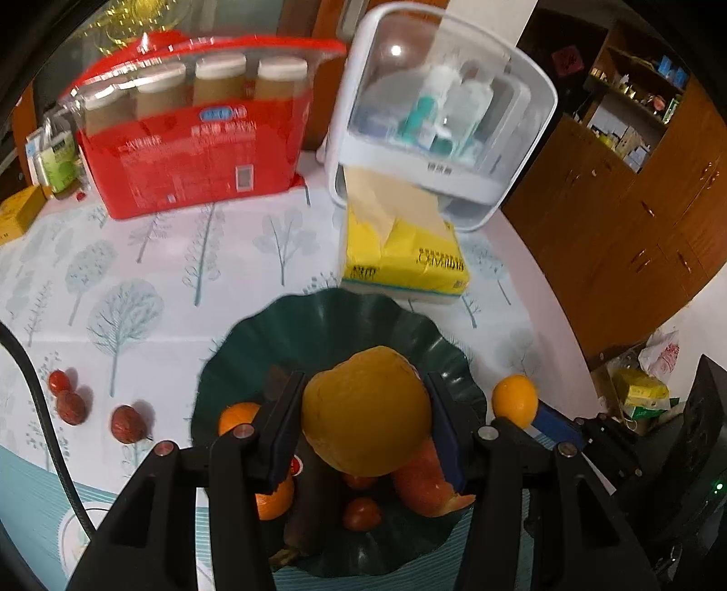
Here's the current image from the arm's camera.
Prompt: What is the range offset of the bench @ (136, 272) behind the big yellow-orange fruit @ (368, 414), in centimetres? No need to be exact. Digits only.
Response: 15

Prompt: What is the range offset of point (338, 246) behind point (391, 530), in centimetres? No need to be exact. Digits only.
Response: 16

Prompt: What is the range offset of point (468, 227) behind point (150, 434), in centimetres? No need to be exact. Digits only.
Response: 24

Prompt: What is the range offset of point (397, 212) behind point (337, 540), in centimetres? No need to be exact. Digits only.
Response: 11

